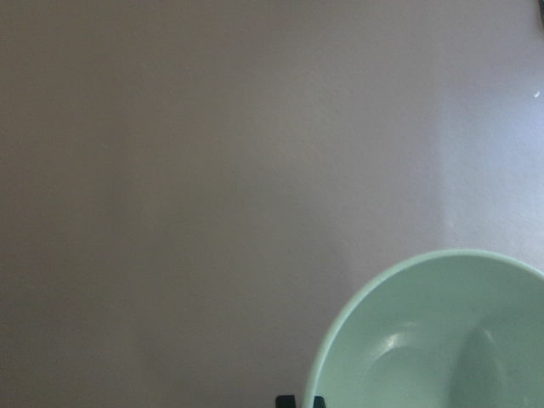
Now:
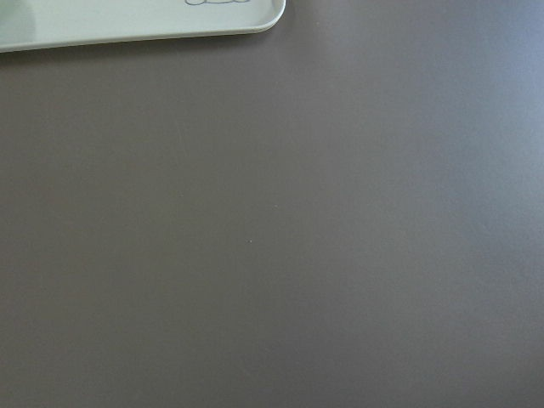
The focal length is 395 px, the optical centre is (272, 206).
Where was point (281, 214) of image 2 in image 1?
out of view
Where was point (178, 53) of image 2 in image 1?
out of view
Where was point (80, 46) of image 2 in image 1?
out of view
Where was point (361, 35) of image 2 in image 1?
out of view
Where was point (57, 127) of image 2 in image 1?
out of view
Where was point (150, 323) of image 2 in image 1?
out of view
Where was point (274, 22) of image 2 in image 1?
out of view
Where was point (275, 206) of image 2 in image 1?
out of view
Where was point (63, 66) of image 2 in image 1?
out of view
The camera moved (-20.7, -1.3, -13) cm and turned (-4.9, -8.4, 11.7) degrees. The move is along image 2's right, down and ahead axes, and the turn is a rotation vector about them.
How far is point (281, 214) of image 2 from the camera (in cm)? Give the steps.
In image 1: out of view, so can't triangulate
Depth by eye ≈ 33.7 cm
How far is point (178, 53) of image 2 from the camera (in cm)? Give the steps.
In image 1: out of view, so can't triangulate
Depth by eye ≈ 34.6 cm
